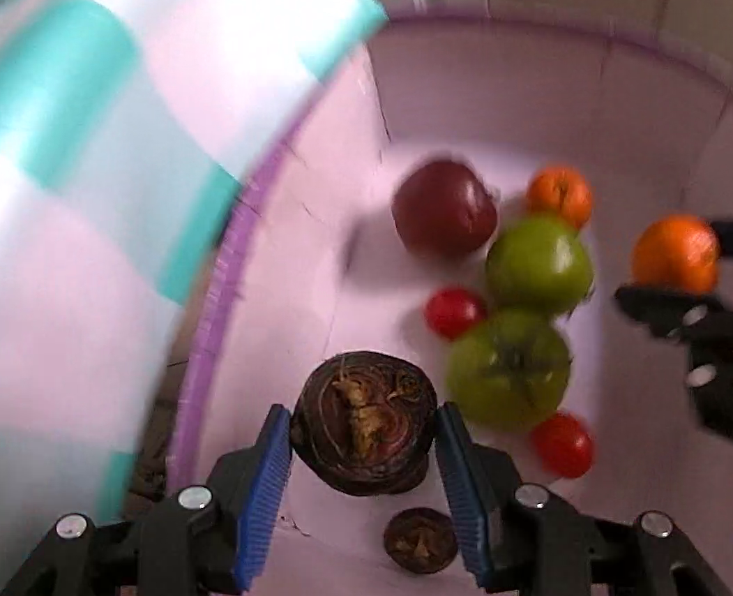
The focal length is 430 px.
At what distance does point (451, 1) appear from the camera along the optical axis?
1.424ft

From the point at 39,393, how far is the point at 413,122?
28.8 centimetres

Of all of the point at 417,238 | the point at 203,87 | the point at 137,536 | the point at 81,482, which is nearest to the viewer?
the point at 137,536

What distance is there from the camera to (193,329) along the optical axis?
156 millimetres

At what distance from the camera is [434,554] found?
0.19m

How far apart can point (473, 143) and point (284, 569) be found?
0.30 metres

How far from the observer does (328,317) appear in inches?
10.37

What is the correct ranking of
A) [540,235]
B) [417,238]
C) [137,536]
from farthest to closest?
1. [417,238]
2. [540,235]
3. [137,536]

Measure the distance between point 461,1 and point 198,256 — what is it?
48.9 cm

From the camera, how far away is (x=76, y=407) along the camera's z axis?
3.78 inches

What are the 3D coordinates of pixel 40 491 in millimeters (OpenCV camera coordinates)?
(-85, 49, 79)

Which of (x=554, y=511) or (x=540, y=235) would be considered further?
(x=540, y=235)

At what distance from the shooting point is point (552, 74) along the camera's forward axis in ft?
0.75

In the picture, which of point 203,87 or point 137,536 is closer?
point 137,536

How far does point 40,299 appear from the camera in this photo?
0.08m

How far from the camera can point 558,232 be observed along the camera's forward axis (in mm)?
208

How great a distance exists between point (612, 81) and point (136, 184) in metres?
0.27

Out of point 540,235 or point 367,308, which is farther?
point 367,308

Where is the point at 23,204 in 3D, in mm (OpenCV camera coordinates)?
(-79, -22, 74)

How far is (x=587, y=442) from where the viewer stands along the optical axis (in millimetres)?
191

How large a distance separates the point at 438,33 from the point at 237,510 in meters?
0.26

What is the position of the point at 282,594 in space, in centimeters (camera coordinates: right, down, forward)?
(-3.5, 12.2, 14.4)

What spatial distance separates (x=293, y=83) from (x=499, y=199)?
16.9cm
